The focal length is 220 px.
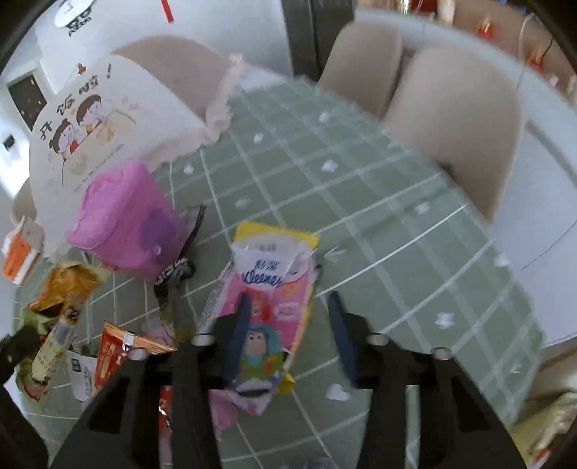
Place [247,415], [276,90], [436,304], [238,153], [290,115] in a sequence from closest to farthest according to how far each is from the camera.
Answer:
[247,415], [436,304], [238,153], [290,115], [276,90]

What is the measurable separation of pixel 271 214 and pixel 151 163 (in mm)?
226

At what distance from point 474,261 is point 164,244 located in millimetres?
282

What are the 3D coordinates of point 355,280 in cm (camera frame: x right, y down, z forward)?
(5.1, 2.9, 16.5)

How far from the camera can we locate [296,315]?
4.73 inches

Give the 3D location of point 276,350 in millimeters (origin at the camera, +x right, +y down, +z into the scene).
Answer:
(-7, 59, 113)

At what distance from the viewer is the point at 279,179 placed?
227mm

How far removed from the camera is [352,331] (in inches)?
3.34

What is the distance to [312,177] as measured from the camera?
22.4cm

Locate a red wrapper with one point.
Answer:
(112, 357)

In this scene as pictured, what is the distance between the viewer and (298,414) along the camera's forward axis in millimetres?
121

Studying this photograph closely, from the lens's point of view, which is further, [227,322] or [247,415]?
[247,415]

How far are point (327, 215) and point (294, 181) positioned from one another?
5.4 cm

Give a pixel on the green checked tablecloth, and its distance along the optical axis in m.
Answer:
(361, 188), 0.209 m

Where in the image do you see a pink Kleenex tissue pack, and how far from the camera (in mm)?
[269, 299], 131 mm

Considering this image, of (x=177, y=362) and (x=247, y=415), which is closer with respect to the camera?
(x=177, y=362)

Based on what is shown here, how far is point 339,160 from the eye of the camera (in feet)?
0.761

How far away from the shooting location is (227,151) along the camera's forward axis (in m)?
0.267

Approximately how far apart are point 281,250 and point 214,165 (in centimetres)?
17.5

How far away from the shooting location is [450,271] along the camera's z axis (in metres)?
0.154
